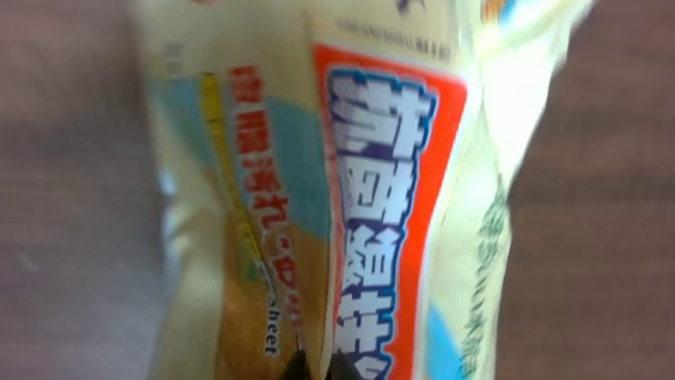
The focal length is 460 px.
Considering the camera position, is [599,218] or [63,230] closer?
[63,230]

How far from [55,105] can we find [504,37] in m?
0.13

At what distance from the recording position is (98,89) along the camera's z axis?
127mm

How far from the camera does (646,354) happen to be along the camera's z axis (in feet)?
0.60

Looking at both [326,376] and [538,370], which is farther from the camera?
[538,370]

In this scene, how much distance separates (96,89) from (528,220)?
14.3 centimetres

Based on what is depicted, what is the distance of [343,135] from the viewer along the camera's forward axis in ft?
0.35

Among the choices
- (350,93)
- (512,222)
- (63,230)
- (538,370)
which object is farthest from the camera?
(538,370)

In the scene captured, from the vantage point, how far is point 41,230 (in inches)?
5.30

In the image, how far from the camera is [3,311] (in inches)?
5.49

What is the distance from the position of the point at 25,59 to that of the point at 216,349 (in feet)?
0.32

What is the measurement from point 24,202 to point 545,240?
17.0 centimetres

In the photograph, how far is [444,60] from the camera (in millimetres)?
118

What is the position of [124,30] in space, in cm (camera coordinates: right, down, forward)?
(-5.8, -4.4, 12.4)

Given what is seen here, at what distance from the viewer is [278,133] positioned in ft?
0.36

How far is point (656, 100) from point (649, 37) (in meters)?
0.02

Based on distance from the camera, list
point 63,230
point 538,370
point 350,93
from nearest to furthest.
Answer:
point 350,93
point 63,230
point 538,370

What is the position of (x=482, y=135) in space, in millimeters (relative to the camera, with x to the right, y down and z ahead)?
(41, -15, 132)

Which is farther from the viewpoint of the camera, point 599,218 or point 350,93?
point 599,218

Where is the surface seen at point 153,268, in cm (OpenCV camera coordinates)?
(-5.9, 2.5, 14.3)

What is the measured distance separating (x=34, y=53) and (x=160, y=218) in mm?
56

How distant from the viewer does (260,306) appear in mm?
123

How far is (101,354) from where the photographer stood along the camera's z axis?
149 millimetres
